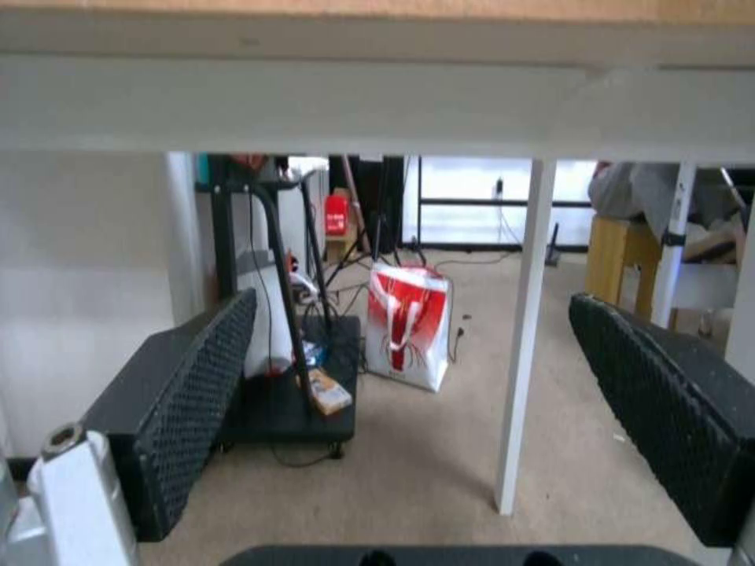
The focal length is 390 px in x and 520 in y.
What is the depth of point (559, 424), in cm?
124.5
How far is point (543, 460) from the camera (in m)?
1.10
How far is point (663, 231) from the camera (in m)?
1.32
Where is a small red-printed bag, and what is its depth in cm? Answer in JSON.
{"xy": [409, 325], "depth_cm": 135.1}
